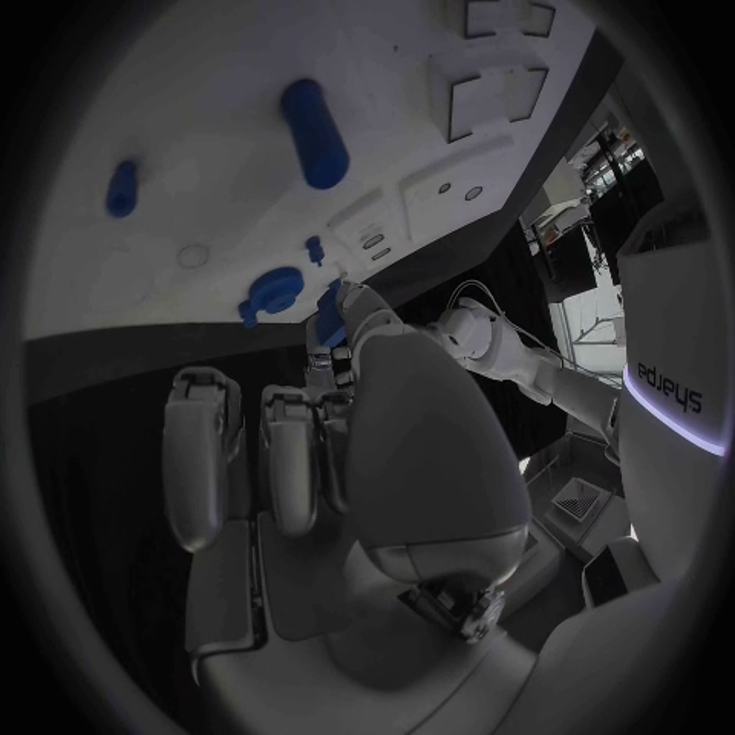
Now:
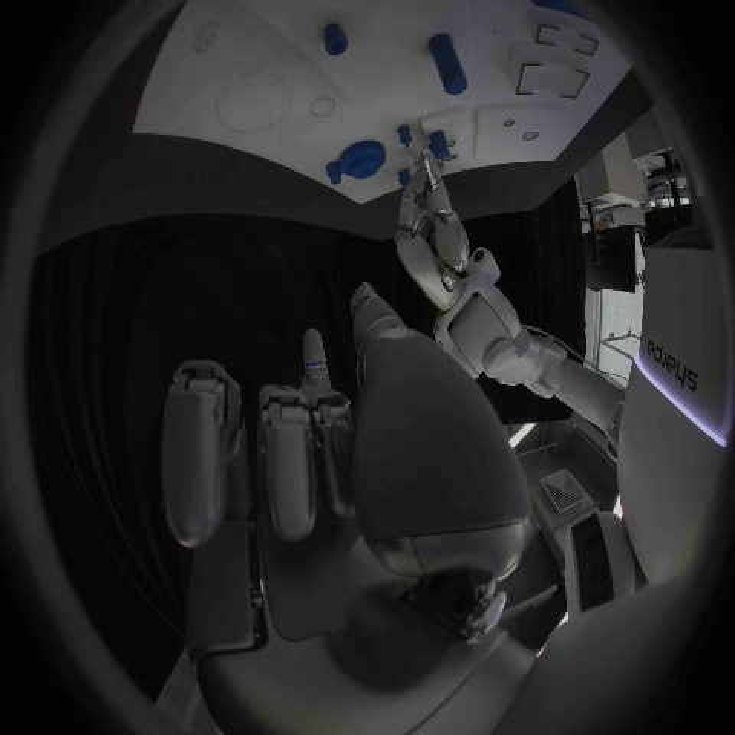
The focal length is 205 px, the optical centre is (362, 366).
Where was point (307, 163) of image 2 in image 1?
[211, 312]
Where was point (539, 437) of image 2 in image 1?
[539, 459]
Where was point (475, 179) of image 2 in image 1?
[417, 262]
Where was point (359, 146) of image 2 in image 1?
[265, 278]
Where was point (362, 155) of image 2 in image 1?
[270, 289]
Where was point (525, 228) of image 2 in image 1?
[475, 278]
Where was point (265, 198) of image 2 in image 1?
[184, 351]
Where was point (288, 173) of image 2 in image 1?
[196, 326]
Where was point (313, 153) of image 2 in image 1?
[213, 302]
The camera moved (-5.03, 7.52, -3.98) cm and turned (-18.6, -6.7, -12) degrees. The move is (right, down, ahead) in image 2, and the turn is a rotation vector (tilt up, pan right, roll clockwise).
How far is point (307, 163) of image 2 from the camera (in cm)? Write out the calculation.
Same point in image 1: (211, 312)
Lens distortion: too large to triangulate
Depth ≈ 20.9 cm
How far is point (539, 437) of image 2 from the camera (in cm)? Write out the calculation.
Same point in image 1: (539, 459)
Lens distortion: too large to triangulate
Depth ≈ 220.8 cm
